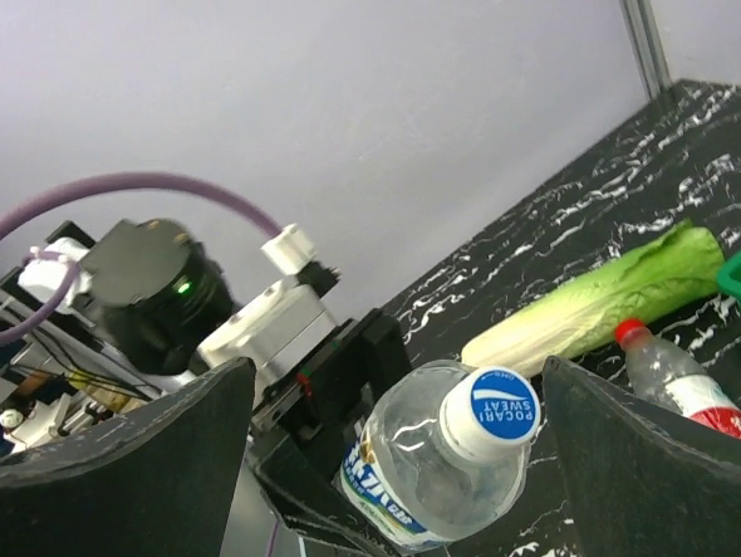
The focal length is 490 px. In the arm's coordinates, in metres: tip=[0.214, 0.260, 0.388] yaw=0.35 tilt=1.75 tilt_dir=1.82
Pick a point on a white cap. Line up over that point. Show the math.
White cap: at (490, 418)
Where the gripper would land: (463, 443)
Offset right in the image ≈ 0.014 m
Offset up in the image ≈ 0.000 m
Image right, in the arm's axes = (cos(yaw), sin(yaw)) = (cos(0.35), sin(0.35)) = (0.939, 0.343)
Image up, in the arm's axes = (-sin(yaw), cos(yaw)) = (-0.343, 0.939)
Move = offset right · image right + offset up · image up = 0.014 · (0.939, 0.343) + 0.000 · (-0.343, 0.939) = (0.013, 0.005) m
New position = tip + move = (0.214, 0.260) + (0.013, 0.005) = (0.227, 0.265) m
Distance to move = √(0.013² + 0.005²) = 0.014 m
Lined up before moving (within 0.02 m)? 0.014 < 0.02, so yes
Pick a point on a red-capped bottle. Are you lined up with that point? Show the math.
Red-capped bottle: at (666, 376)
Where the gripper would land: (463, 443)
Offset right in the image ≈ 0.092 m
Offset up in the image ≈ 0.196 m
Image right, in the arm's axes = (cos(yaw), sin(yaw)) = (cos(0.35), sin(0.35)) = (0.939, 0.343)
Image up, in the arm's axes = (-sin(yaw), cos(yaw)) = (-0.343, 0.939)
Move = offset right · image right + offset up · image up = 0.092 · (0.939, 0.343) + 0.196 · (-0.343, 0.939) = (0.019, 0.216) m
New position = tip + move = (0.214, 0.260) + (0.019, 0.216) = (0.233, 0.476) m
Distance to move = √(0.019² + 0.216²) = 0.217 m
Lined up (within 0.02 m)? 0.217 ≥ 0.02, so no
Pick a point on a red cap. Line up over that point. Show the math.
Red cap: at (629, 326)
Where the gripper would land: (463, 443)
Offset right in the image ≈ 0.087 m
Offset up in the image ≈ 0.278 m
Image right, in the arm's axes = (cos(yaw), sin(yaw)) = (cos(0.35), sin(0.35)) = (0.939, 0.343)
Image up, in the arm's axes = (-sin(yaw), cos(yaw)) = (-0.343, 0.939)
Move = offset right · image right + offset up · image up = 0.087 · (0.939, 0.343) + 0.278 · (-0.343, 0.939) = (-0.014, 0.291) m
New position = tip + move = (0.214, 0.260) + (-0.014, 0.291) = (0.200, 0.551) m
Distance to move = √((-0.014)² + 0.291²) = 0.291 m
Lined up before moving (within 0.02 m)? 0.291 ≥ 0.02, so no
